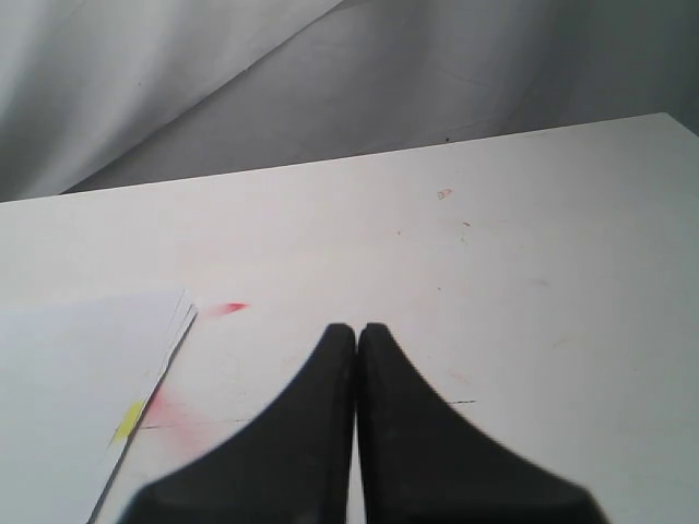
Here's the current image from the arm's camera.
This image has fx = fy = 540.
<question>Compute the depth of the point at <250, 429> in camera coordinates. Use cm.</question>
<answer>The range from the camera to the point at <250, 429> is 7.4 cm.</answer>
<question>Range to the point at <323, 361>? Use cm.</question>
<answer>The point at <323, 361> has a depth from the camera of 9.6 cm.</answer>
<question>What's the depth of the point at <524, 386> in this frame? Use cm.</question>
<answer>The distance between the lens and the point at <524, 386> is 33.6 cm.</answer>
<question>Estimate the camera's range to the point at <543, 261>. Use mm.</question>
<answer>Relative to the camera, the point at <543, 261> sits at a depth of 441 mm.</answer>
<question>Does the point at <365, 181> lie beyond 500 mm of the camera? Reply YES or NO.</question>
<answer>YES</answer>
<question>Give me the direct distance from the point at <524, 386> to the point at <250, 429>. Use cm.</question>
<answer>The Euclidean distance from the point at <524, 386> to the point at <250, 429> measures 29.7 cm.</answer>
